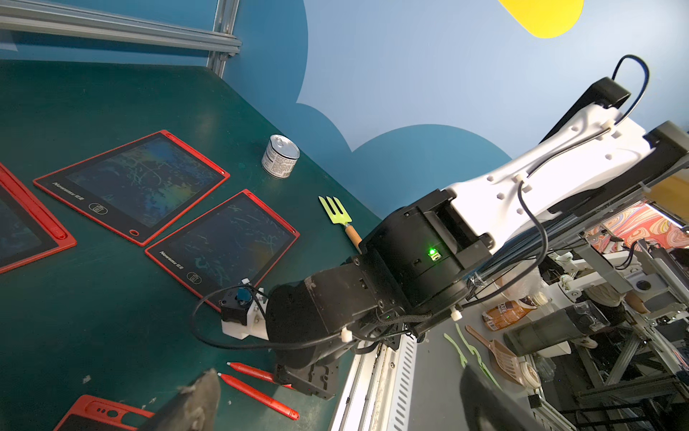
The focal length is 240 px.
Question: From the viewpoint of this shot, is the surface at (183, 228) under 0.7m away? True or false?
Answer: true

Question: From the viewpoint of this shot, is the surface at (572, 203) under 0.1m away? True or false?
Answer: false

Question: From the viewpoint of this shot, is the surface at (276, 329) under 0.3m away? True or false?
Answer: true

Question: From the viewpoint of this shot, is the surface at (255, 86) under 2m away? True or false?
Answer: true

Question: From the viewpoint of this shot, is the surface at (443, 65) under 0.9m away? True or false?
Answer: true

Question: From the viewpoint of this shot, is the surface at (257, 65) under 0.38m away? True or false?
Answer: false

